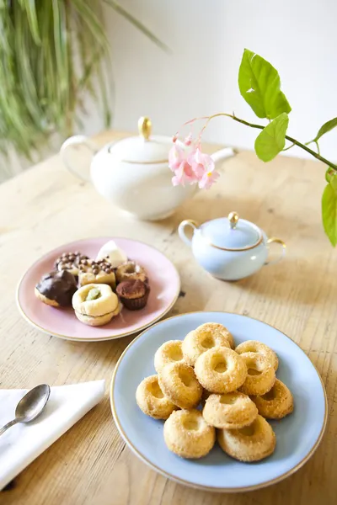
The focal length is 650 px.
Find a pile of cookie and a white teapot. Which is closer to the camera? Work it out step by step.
Pile of cookie: pixel (216, 395), depth ≈ 62.8 cm
White teapot: pixel (136, 172), depth ≈ 92.0 cm
Comparison: 62.8 < 92.0
Answer: pile of cookie
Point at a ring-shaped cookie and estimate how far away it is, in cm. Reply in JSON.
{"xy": [248, 441], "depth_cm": 61.0}
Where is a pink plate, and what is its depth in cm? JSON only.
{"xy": [120, 322], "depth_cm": 78.1}
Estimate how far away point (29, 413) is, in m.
0.67
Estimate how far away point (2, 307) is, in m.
0.82
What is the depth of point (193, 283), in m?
0.86
